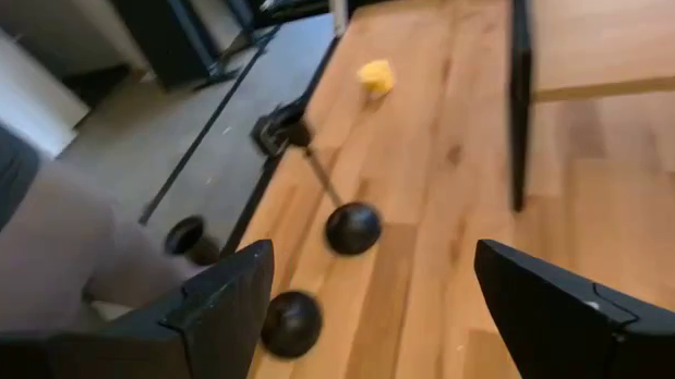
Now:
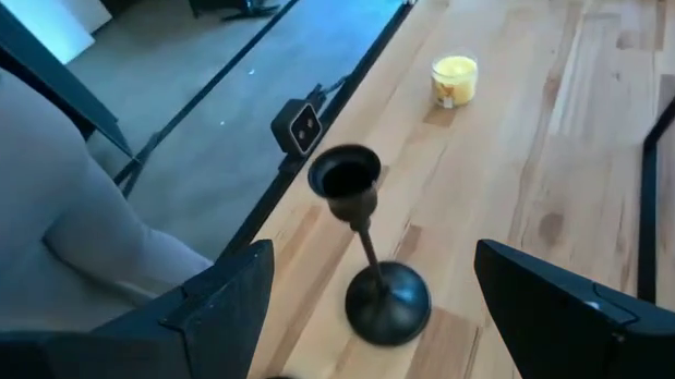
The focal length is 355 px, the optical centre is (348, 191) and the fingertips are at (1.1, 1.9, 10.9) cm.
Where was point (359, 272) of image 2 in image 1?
[331, 214]
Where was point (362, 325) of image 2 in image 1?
[338, 245]
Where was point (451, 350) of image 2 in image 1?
[399, 246]
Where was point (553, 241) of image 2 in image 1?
[456, 161]
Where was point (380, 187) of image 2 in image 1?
[335, 161]
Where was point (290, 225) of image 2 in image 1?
[276, 205]
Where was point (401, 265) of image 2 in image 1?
[358, 203]
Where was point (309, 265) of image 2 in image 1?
[295, 224]
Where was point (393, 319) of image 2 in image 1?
[358, 236]
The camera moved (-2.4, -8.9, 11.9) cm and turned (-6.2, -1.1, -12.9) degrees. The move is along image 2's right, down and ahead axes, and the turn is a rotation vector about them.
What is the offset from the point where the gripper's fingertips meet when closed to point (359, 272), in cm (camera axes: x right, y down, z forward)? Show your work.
Match in image 1: (331, 214)
Lens distortion: small
Without the rotation = (331, 214) rotated by (6.2, 1.1, 12.9) degrees = (337, 172)
Shift in y = 172 − 272 = -100 px
Pixels from centre = 172 − 191 = -19 px
Depth = (focal length × move down − pixels from centre × move ahead) ÷ shift = (355 × (-8.9) − (-19) × 11.9) ÷ (-100) = (-3159.5 − (-226.1)) ÷ (-100) = -2933.4 ÷ (-100) = 29.3 cm
Right of the camera = (x − centre x) × depth ÷ focal length = (359 − 348) × 29.3 ÷ 355 = 0.9 cm
Down from the camera = (y − centre y) × depth ÷ focal length = (272 − 191) × 29.3 ÷ 355 = 6.7 cm
Offset = (right, down, depth) − fingertips = (0.9, 6.7, 29.3) − (1.1, 1.9, 10.9) = (-0.2, 4.8, 18.4) cm
Would closing now pinch that exact spot? no
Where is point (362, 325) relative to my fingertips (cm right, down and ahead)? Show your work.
Match in image 1: (338, 245)
Lens distortion: small
Without the rotation = (338, 245) rotated by (6.2, 1.1, 12.9) degrees = (337, 204)
Shift in y = 204 − 325 = -121 px
Pixels from centre = 204 − 191 = 13 px
Depth = (focal length × move down − pixels from centre × move ahead) ÷ shift = (355 × (-8.9) − 13 × 11.9) ÷ (-121) = (-3159.5 − 154.7) ÷ (-121) = -3314.2 ÷ (-121) = 27.4 cm
Right of the camera = (x − centre x) × depth ÷ focal length = (362 − 348) × 27.4 ÷ 355 = 1.1 cm
Down from the camera = (y − centre y) × depth ÷ focal length = (325 − 191) × 27.4 ÷ 355 = 10.3 cm
Offset = (right, down, depth) − fingertips = (1.1, 10.3, 27.4) − (1.1, 1.9, 10.9) = (0.0, 8.4, 16.5) cm
Would closing now pinch that exact spot? no
